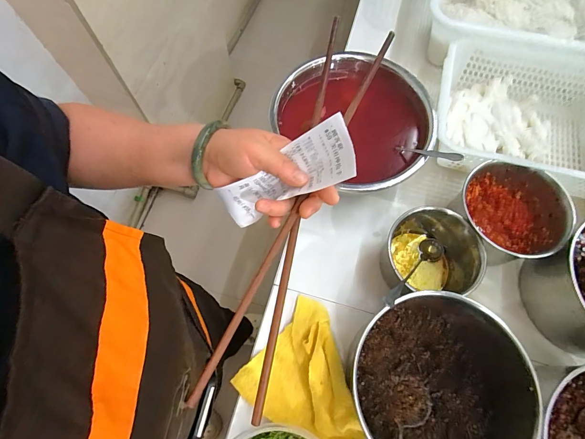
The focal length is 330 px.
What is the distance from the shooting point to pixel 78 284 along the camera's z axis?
194mm

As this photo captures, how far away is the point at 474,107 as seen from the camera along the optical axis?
25.18 inches

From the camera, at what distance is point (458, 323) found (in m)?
0.500

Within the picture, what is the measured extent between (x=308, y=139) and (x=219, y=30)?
1.193m

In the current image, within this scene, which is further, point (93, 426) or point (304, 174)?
point (304, 174)

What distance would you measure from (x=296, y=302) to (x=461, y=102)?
499mm

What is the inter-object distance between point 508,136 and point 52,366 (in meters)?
0.767

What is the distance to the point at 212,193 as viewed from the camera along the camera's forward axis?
1.423m

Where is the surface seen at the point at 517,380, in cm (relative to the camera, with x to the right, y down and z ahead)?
(31.5, 22.4, 45.4)

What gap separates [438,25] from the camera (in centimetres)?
62.0

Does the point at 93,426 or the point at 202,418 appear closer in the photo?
the point at 93,426

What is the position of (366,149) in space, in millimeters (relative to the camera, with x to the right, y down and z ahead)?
(144, -136, 630)

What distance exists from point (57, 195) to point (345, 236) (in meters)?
0.461

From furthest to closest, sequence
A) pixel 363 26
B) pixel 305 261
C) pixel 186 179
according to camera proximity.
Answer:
pixel 363 26
pixel 305 261
pixel 186 179

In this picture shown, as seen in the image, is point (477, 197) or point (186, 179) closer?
point (186, 179)

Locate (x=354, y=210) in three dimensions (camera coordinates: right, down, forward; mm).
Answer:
(114, -16, 596)

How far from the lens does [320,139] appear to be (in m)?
0.279

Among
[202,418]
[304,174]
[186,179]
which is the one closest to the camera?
[304,174]

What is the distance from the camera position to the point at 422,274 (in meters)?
0.549

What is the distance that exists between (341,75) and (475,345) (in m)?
0.511

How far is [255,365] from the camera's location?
0.492m

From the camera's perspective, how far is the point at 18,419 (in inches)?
5.88

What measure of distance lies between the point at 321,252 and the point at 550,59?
560 mm
